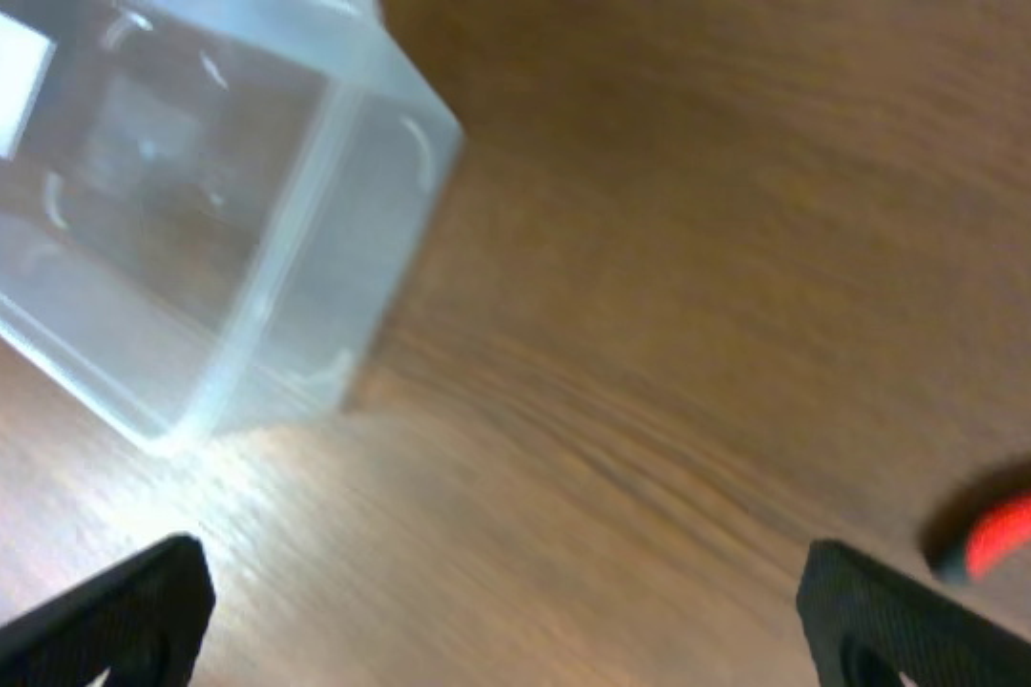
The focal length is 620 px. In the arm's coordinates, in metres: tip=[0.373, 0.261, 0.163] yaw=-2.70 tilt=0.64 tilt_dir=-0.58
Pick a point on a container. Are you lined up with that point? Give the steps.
Container: pixel (174, 155)
Going straight down, the gripper lands at: (650, 467)
Gap right in the image ≈ -0.283 m
Gap up in the image ≈ 0.177 m
Image right, in the arm's axes = (cos(yaw), sin(yaw)) = (cos(-2.70), sin(-2.70)) = (-0.904, -0.427)
Image up, in the arm's axes = (-sin(yaw), cos(yaw)) = (0.427, -0.904)
Move = gap right × image right + gap up × image up = -0.283 × (-0.904, -0.427) + 0.177 × (0.427, -0.904) = (0.331, -0.039) m
Goal = tip + move = (0.373, 0.261) + (0.331, -0.039) = (0.704, 0.222) m
Distance to move = √(0.331² + (-0.039)²) = 0.333 m
Lined up (within 0.02 m)? 0.333 ≥ 0.02, so no
